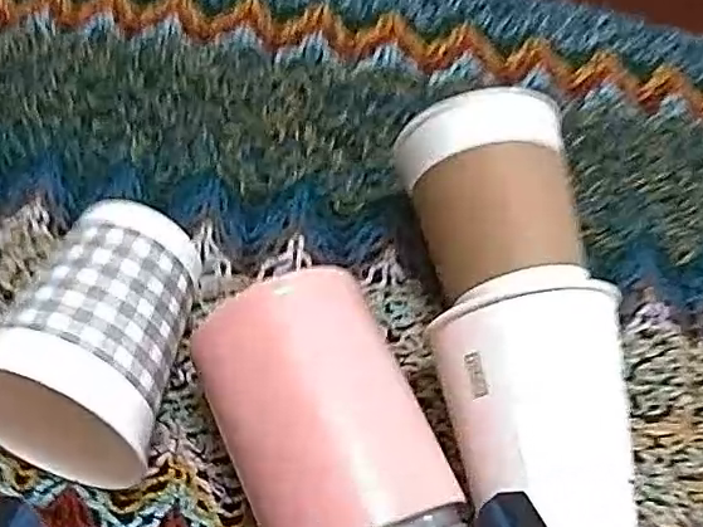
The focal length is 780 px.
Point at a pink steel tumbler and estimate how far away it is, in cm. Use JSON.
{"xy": [328, 424], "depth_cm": 22.8}
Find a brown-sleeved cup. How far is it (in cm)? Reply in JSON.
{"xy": [492, 198], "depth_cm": 26.6}
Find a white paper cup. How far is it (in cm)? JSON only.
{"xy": [542, 411], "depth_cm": 22.7}
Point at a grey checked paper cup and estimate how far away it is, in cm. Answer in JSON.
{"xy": [89, 349], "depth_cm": 23.3}
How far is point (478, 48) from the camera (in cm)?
38.2
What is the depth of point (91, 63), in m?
0.38
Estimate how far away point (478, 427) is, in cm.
23.8
